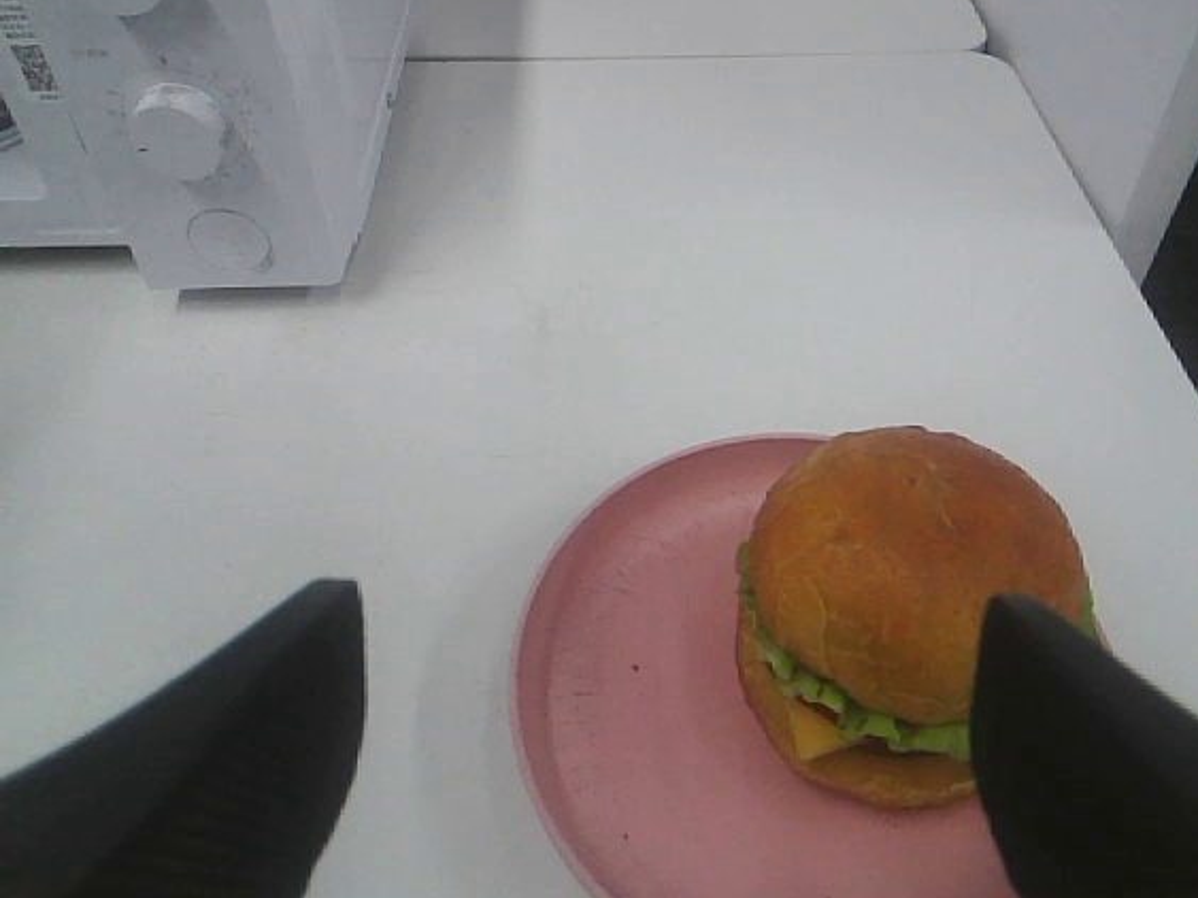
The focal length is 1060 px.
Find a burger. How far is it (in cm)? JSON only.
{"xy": [913, 605], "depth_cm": 30.0}
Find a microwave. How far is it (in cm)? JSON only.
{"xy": [254, 105], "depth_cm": 44.0}
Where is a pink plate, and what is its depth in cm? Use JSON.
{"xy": [639, 724], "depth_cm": 36.8}
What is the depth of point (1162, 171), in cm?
55.8
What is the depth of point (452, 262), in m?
0.548
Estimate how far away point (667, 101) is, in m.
0.658
